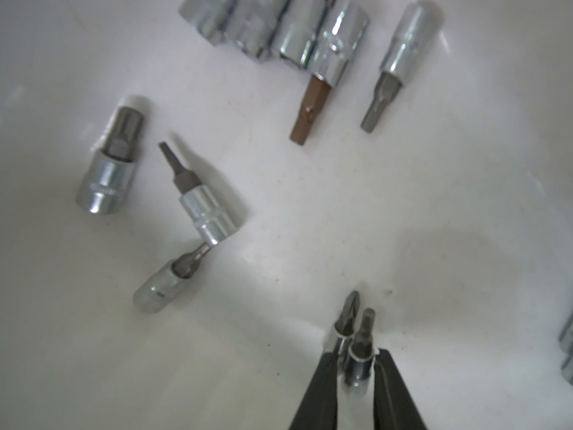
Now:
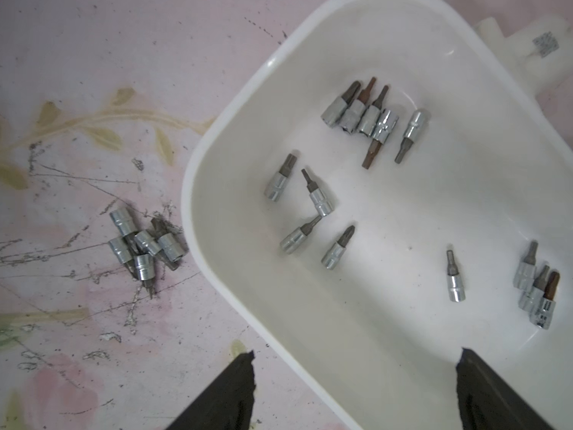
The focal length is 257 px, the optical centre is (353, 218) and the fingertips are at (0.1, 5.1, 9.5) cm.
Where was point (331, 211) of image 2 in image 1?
[237, 230]
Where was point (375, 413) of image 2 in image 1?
out of view
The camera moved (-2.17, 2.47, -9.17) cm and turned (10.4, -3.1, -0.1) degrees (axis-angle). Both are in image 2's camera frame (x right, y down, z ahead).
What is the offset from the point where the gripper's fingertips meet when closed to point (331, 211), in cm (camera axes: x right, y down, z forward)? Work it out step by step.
Match in image 1: (237, 230)
Lens distortion: small
With the camera's turn undone = (237, 230) rotated by (-10.4, 3.1, 0.1) degrees = (251, 277)
Shift in x = 251 - 331 = -80 px
Pixels from centre = 251 - 353 = -102 px
Depth = (focal length * move right - pixels from centre * move ahead) / shift = (257 * (-2.17) - (-102) * (-9.17)) / (-80) = (-557.69 - 935.34) / (-80) = -1493.03 / (-80) = 18.7 cm
Right of the camera = (x - centre x) * depth / focal length = (331 - 353) * 18.7 / 257 = -1.6 cm
Down from the camera = (y - centre y) * depth / focal length = (211 - 218) * 18.7 / 257 = -0.5 cm
Offset = (right, down, depth) - fingertips = (-1.6, -0.5, 18.7) - (0.1, 5.1, 9.5) = (-1.7, -5.6, 9.2) cm
Between the fingers? no
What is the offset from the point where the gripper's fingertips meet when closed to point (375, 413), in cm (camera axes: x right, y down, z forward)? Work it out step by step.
Match in image 1: out of view, so can't triangulate
Depth by eye: about 14.9 cm
Right of the camera: about 1.3 cm
Down from the camera: about 10.5 cm
Offset = (right, down, depth) - fingertips = (1.3, 10.5, 14.9) - (0.1, 5.1, 9.5) = (1.2, 5.4, 5.4) cm
Between the fingers? no
